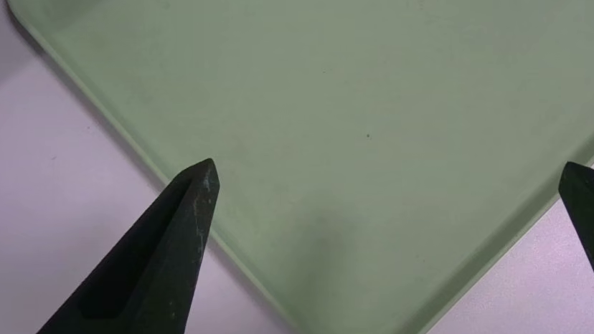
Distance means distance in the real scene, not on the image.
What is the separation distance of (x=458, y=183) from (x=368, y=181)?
46mm

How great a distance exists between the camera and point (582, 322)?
211 mm

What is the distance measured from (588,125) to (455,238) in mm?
96

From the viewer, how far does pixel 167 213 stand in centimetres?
10.0

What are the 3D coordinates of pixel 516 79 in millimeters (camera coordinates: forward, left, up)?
(236, -117, 47)

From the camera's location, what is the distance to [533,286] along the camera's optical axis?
8.51 inches

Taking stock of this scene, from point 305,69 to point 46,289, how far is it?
6.37 inches

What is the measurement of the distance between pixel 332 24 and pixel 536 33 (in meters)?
0.112

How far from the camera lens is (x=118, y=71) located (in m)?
0.244

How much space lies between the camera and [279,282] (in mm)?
220

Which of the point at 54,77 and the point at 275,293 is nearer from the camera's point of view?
the point at 275,293

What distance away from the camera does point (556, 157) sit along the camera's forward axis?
0.226 metres

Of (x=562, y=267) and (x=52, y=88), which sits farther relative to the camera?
(x=52, y=88)

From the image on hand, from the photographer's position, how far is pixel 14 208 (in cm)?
23.4

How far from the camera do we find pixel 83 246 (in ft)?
0.752

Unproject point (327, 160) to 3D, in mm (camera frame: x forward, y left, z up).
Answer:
(231, -16, 3)

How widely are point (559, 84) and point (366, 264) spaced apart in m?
0.142

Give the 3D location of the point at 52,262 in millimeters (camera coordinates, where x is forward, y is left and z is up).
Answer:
(228, 113, -45)

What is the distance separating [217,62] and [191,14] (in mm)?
29

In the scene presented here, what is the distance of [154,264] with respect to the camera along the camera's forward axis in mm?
85

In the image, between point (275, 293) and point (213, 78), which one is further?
point (213, 78)
